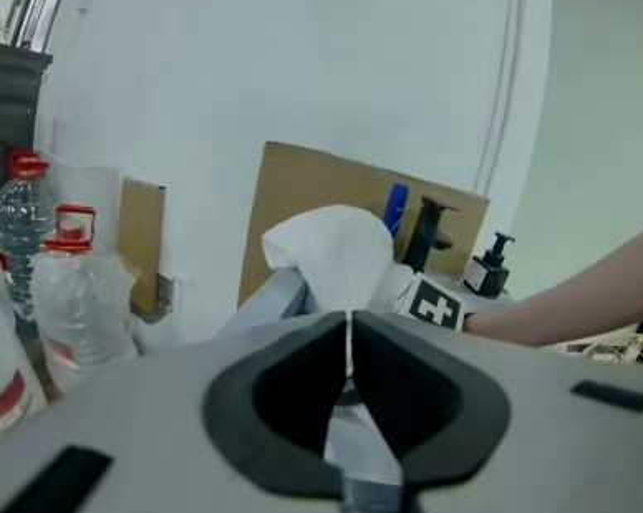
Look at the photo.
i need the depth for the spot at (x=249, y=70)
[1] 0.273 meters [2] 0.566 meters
[2] 0.566 meters
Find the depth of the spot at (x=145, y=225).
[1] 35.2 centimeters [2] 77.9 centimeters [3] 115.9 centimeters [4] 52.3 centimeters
[2] 77.9 centimeters
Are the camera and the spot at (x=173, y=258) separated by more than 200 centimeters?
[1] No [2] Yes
[1] No
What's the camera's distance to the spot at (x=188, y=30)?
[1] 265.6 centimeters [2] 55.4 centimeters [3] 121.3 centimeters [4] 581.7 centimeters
[2] 55.4 centimeters
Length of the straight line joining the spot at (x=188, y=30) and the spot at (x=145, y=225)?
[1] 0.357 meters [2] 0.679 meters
[2] 0.679 meters
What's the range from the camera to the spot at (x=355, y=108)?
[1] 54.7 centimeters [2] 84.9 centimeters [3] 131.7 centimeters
[1] 54.7 centimeters
